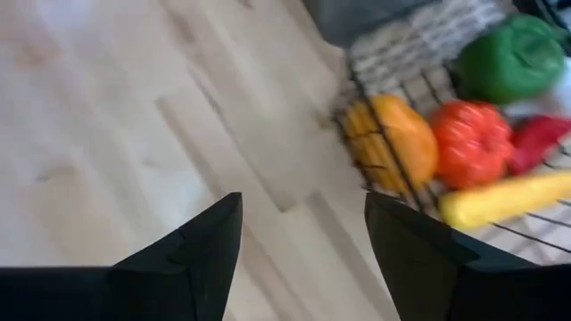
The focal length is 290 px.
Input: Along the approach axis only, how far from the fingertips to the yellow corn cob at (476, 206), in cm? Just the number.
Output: 13.5
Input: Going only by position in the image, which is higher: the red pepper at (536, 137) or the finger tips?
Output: the red pepper at (536, 137)
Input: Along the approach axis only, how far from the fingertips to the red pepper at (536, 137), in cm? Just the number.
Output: 17.7
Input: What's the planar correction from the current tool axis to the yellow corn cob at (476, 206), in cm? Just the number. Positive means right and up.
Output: [16.6, -7.8]
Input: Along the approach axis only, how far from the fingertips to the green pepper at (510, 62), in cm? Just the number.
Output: 16.2
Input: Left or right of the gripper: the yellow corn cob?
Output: right
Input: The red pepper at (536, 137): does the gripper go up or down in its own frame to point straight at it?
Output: down
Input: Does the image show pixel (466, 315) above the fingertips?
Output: no
